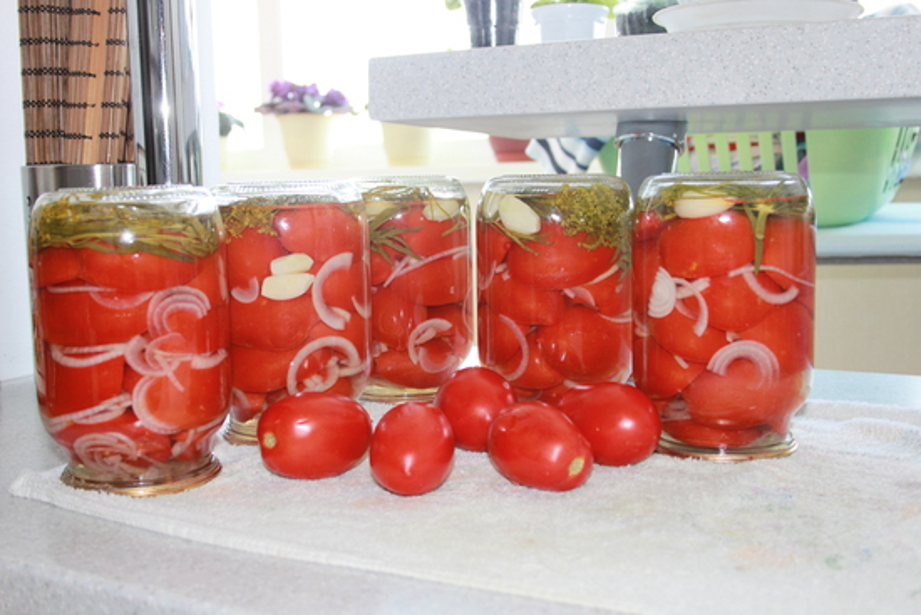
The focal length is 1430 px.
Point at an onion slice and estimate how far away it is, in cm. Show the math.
Pixel: (319, 290)
Edges: (327, 325), (335, 255)
Span in the image = √((335 - 327)² + (325 - 255)²) = 70 px
Actual span ≈ 4.6 cm
Distance = focal length × actual span / span in the image = 1430 × 4.6 / 70 = 94.0 cm
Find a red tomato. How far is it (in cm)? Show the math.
Pixel: (742, 396)
Edges: (685, 401), (804, 392)
Span in the image = √((804 - 685)² + (401 - 392)²) = 119 px
Actual span ≈ 7.3 cm
Distance = focal length × actual span / span in the image = 1430 × 7.3 / 119 = 87.7 cm
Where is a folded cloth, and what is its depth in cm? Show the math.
Pixel: (565, 153)
Edges: (528, 155), (603, 146)
Span in the image = √((603 - 528)² + (155 - 146)²) = 76 px
Actual span ≈ 12.0 cm
Distance = focal length × actual span / span in the image = 1430 × 12.0 / 76 = 225.8 cm
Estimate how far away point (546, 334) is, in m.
0.96
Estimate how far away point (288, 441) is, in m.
0.85
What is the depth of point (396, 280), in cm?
102.5
